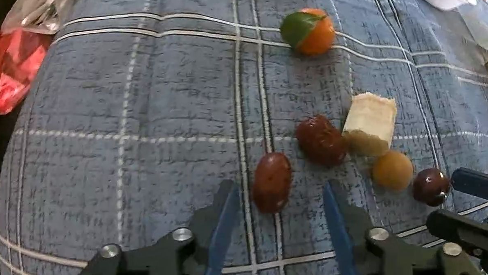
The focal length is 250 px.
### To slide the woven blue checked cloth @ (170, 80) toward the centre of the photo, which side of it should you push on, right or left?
left

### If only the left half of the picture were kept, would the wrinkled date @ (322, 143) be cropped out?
yes

